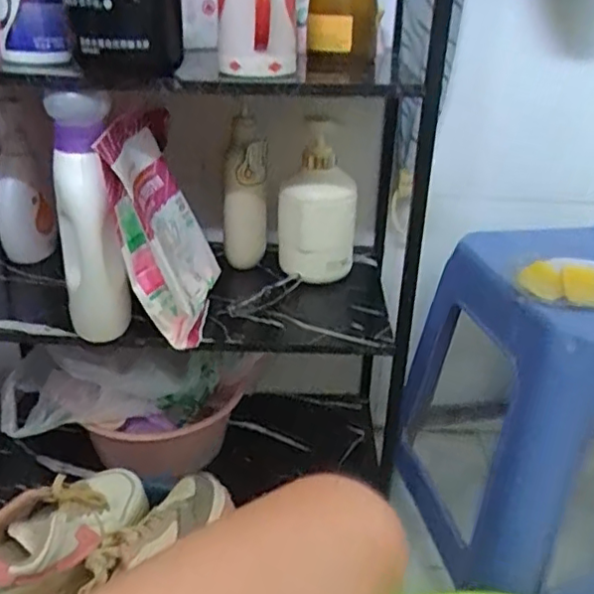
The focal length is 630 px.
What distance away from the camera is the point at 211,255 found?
0.803 meters

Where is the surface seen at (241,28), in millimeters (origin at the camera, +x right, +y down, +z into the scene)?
(-47, -231, 539)

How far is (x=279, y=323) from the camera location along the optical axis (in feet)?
2.518

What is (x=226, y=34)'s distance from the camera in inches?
22.04

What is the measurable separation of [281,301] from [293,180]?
0.157 metres

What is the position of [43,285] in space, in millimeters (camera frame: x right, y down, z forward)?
(-339, -15, 840)

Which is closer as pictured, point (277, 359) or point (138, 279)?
point (138, 279)

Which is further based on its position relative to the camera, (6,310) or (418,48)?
(6,310)

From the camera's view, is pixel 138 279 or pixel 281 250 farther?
pixel 281 250

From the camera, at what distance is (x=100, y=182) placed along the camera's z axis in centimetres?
59.7

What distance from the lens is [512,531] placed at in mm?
1025

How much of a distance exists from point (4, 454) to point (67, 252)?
0.432 meters

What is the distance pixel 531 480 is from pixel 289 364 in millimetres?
442

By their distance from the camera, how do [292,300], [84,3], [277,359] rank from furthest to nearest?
[277,359]
[292,300]
[84,3]

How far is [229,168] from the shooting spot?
79.1cm

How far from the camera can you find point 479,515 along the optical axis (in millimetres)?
1071

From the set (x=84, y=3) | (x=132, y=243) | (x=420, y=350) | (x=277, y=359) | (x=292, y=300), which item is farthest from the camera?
(x=277, y=359)

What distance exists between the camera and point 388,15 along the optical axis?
73.4 centimetres

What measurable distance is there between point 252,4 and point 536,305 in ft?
1.480

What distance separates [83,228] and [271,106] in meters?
0.276

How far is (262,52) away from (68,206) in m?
0.249

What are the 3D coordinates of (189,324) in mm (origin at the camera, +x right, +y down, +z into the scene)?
(-121, 31, 707)

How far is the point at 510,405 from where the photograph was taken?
91.8 cm
